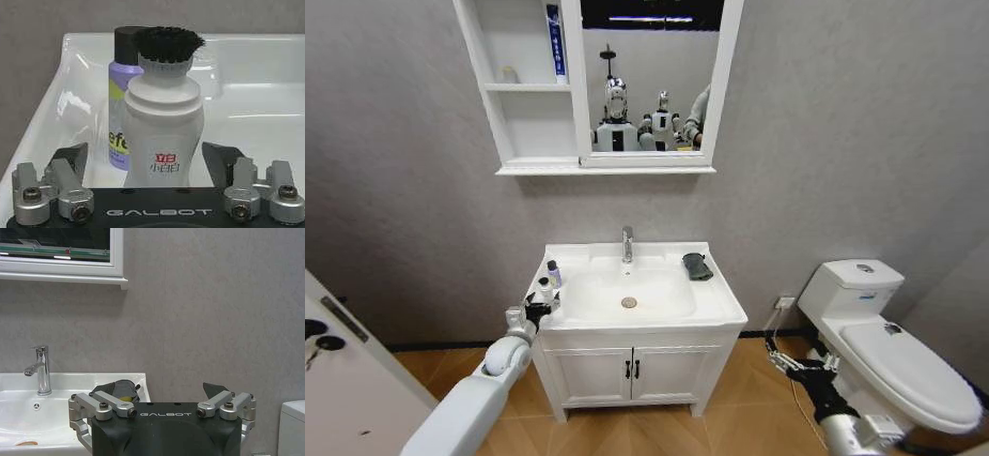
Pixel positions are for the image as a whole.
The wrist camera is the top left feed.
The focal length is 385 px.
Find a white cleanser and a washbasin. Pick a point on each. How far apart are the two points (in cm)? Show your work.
White cleanser: pixel (161, 119), depth ≈ 17.7 cm
Washbasin: pixel (272, 111), depth ≈ 47.4 cm
Difference in the image plane ≈ 16.7 cm
Depth difference = 47.4 - 17.7 = 29.7 cm
Distance = √(difference in the image plane² + depth difference²) = √(16.7² + 29.7²) = 34.1 cm
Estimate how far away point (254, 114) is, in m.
0.467
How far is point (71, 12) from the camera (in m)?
0.534
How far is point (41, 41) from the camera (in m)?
0.546
